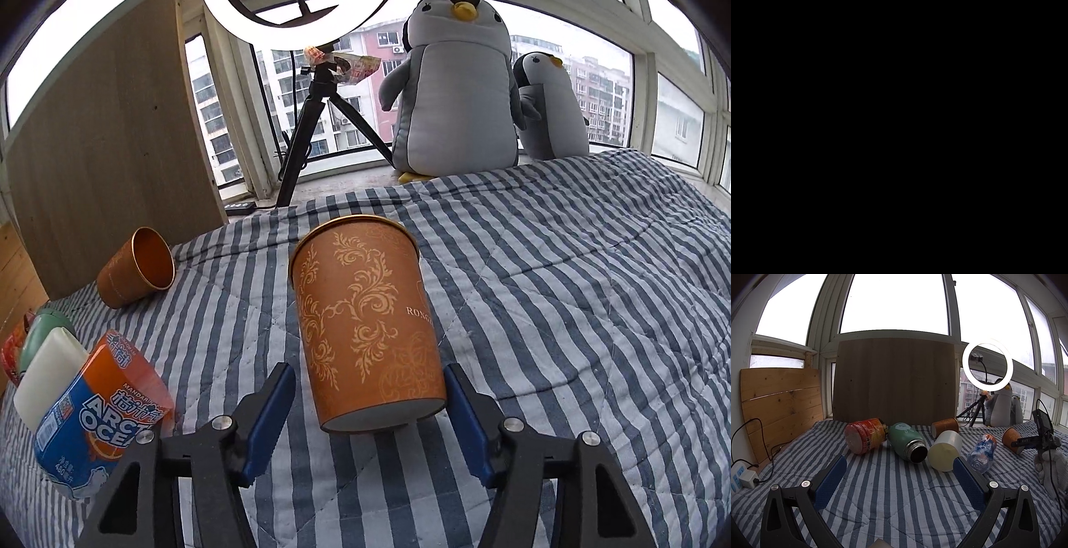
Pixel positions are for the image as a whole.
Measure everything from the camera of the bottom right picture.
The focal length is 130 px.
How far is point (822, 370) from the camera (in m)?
0.558
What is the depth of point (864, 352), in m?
0.509
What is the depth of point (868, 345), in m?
0.506
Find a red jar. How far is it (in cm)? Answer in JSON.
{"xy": [866, 436], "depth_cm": 29.9}
